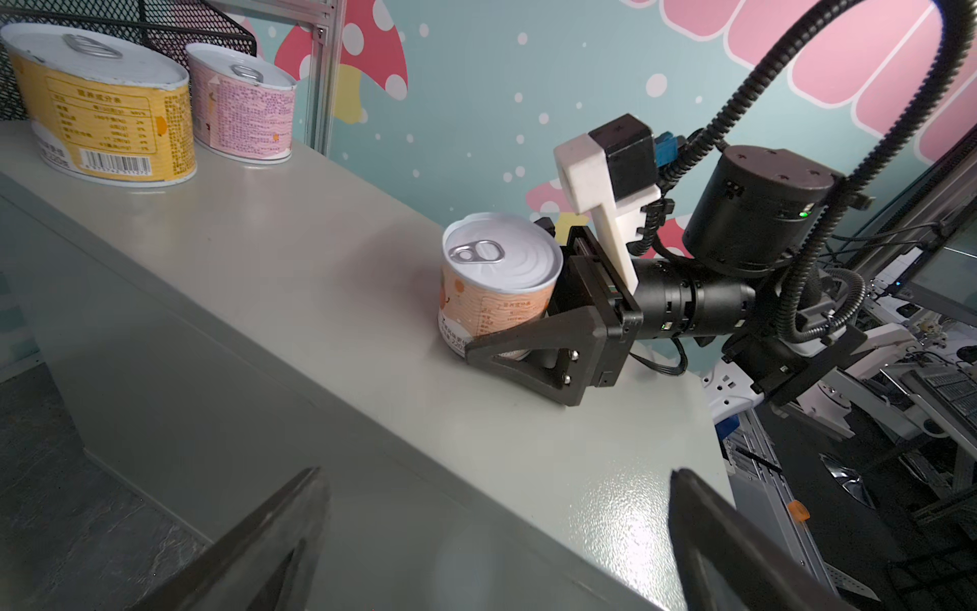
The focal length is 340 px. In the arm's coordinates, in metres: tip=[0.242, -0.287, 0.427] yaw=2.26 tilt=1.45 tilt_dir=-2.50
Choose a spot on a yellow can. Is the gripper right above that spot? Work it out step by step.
Yellow can: pixel (103, 92)
Where the gripper would land: (428, 587)
Offset right in the image ≈ -0.229 m
Offset up in the image ≈ 0.170 m
Image right, in the arm's axes = (cos(yaw), sin(yaw)) = (cos(2.26), sin(2.26)) = (-0.636, 0.772)
Image up, in the arm's axes = (-sin(yaw), cos(yaw)) = (-0.772, -0.636)
Move = offset right * image right + offset up * image up = -0.229 * (-0.636, 0.772) + 0.170 * (-0.772, -0.636) = (0.014, -0.285) m
Goal = tip + move = (0.242, -0.287) + (0.014, -0.285) = (0.256, -0.572) m
Length of the move = sqrt(0.014^2 + (-0.285)^2) = 0.285 m
Lined up (within 0.02 m)? 0.285 >= 0.02, so no
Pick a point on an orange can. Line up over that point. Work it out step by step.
Orange can: pixel (504, 257)
Where the gripper would land: (428, 587)
Offset right in the image ≈ 0.008 m
Offset up in the image ≈ 0.133 m
Image right, in the arm's axes = (cos(yaw), sin(yaw)) = (cos(2.26), sin(2.26)) = (-0.636, 0.772)
Image up, in the arm's axes = (-sin(yaw), cos(yaw)) = (-0.772, -0.636)
Move = offset right * image right + offset up * image up = 0.008 * (-0.636, 0.772) + 0.133 * (-0.772, -0.636) = (-0.108, -0.078) m
Goal = tip + move = (0.242, -0.287) + (-0.108, -0.078) = (0.134, -0.365) m
Length of the move = sqrt((-0.108)^2 + (-0.078)^2) = 0.133 m
Lined up already (within 0.02 m)? 0.133 >= 0.02, so no
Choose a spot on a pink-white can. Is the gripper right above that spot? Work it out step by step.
Pink-white can: pixel (242, 87)
Where the gripper would land: (428, 587)
Offset right in the image ≈ -0.205 m
Offset up in the image ≈ 0.257 m
Image right, in the arm's axes = (cos(yaw), sin(yaw)) = (cos(2.26), sin(2.26)) = (-0.636, 0.772)
Image up, in the arm's axes = (-sin(yaw), cos(yaw)) = (-0.772, -0.636)
Move = offset right * image right + offset up * image up = -0.205 * (-0.636, 0.772) + 0.257 * (-0.772, -0.636) = (-0.068, -0.322) m
Goal = tip + move = (0.242, -0.287) + (-0.068, -0.322) = (0.174, -0.609) m
Length of the move = sqrt((-0.068)^2 + (-0.322)^2) = 0.329 m
Lined up (within 0.02 m)? 0.329 >= 0.02, so no
